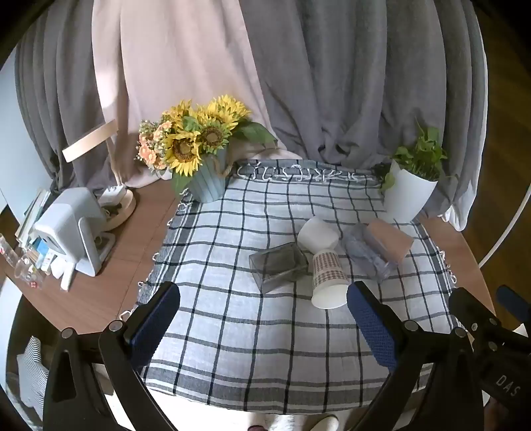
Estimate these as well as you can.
- I need the 3D location of the white cup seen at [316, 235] in the camera's coordinate frame (x right, y up, z backward). What is it in meters?
= (0.103, -0.020, -0.389)
